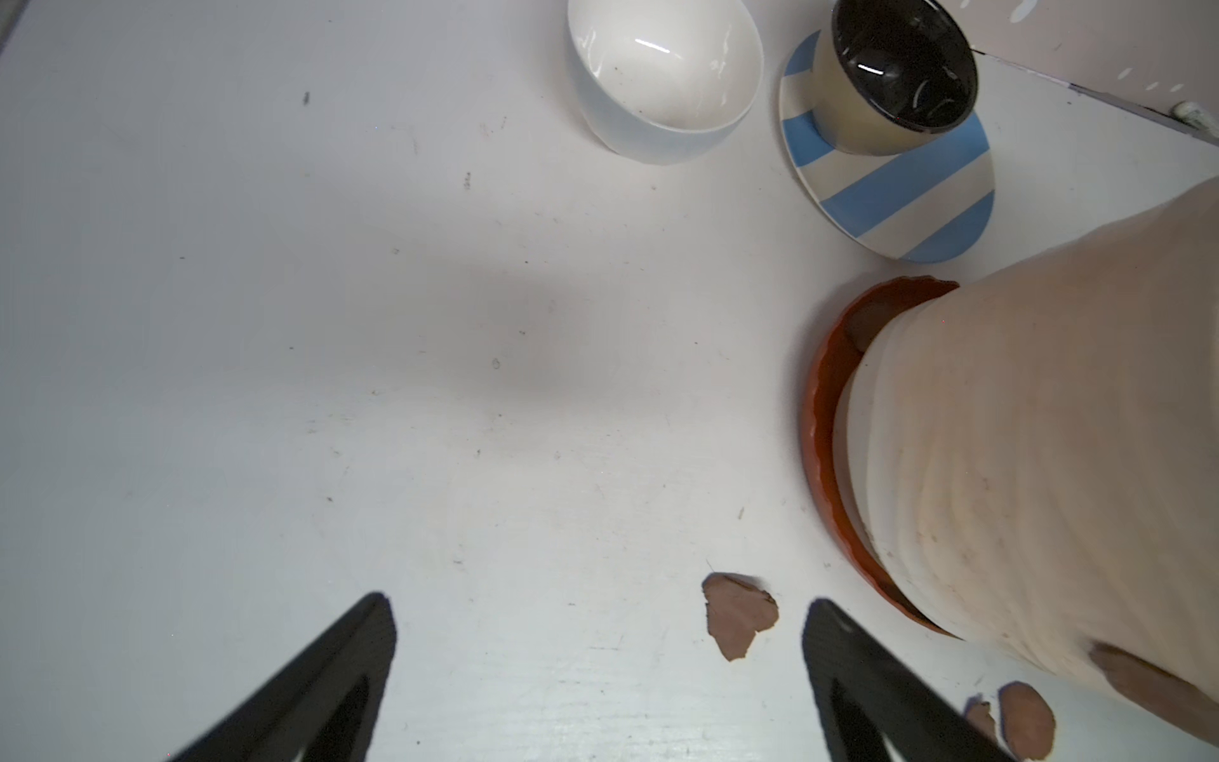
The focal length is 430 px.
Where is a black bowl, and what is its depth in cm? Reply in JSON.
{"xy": [897, 65], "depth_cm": 31.3}
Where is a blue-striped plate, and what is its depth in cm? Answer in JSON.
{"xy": [890, 197], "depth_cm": 33.5}
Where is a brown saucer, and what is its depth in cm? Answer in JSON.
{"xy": [824, 409], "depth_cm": 27.1}
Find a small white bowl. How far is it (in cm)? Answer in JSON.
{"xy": [659, 86], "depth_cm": 29.1}
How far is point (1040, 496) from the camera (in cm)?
16.8
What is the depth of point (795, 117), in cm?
32.4
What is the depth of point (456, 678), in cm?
21.1
